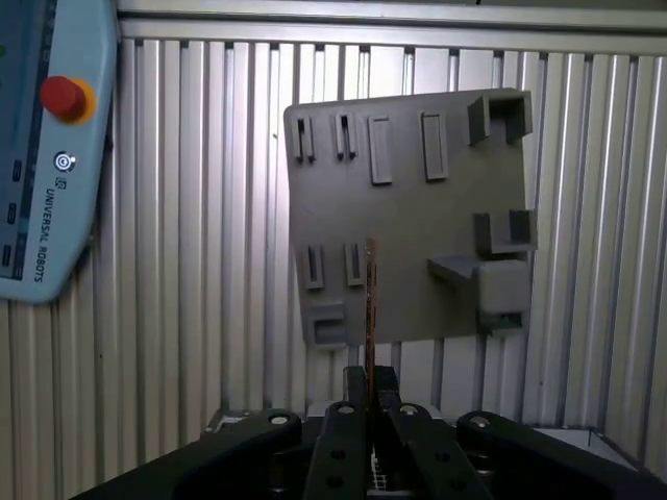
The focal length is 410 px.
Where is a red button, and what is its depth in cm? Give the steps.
Location: (60, 96)
Opposite edges: (49, 111), (76, 84)
Apparent size = √((76 - 49)² + (111 - 84)²) = 38 px
Physical size ≈ 2.9 cm
Distance from the camera = focal length × physical size / apparent size = 410 × 2.9 / 38 = 31.3 cm
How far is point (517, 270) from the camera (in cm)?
23.1
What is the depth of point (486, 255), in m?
0.358
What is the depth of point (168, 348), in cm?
37.7
